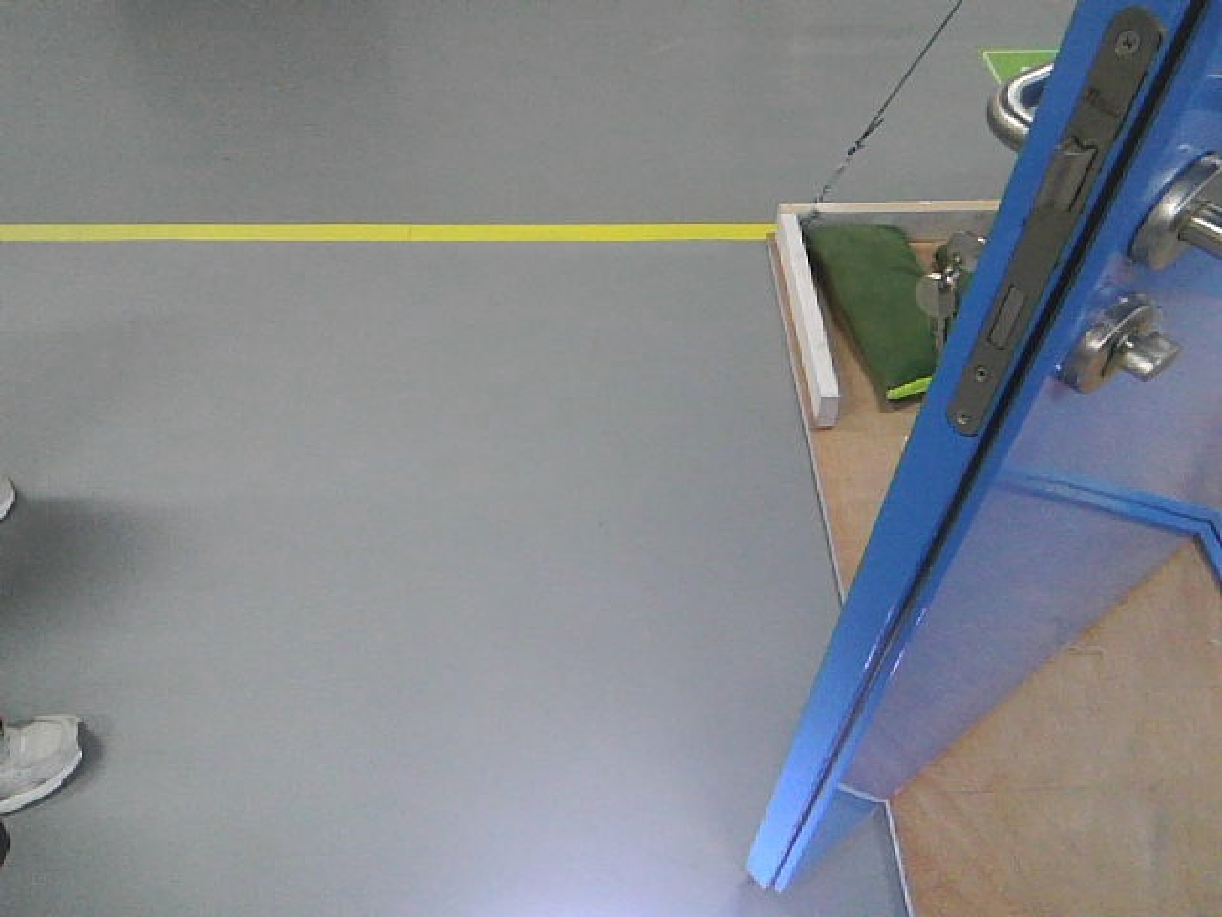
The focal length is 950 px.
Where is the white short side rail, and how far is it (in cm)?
(804, 298), 179.4 cm
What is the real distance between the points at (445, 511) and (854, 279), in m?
0.877
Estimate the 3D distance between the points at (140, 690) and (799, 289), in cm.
132.0
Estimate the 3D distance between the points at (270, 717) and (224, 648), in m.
0.149
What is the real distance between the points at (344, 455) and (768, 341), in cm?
82.1
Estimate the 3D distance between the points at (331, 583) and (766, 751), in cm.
71.4
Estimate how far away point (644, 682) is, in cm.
139.1
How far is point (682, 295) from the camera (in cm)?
192.0
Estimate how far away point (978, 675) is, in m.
1.376
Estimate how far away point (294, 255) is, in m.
1.973
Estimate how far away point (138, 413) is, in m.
1.765
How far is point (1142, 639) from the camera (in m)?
1.399
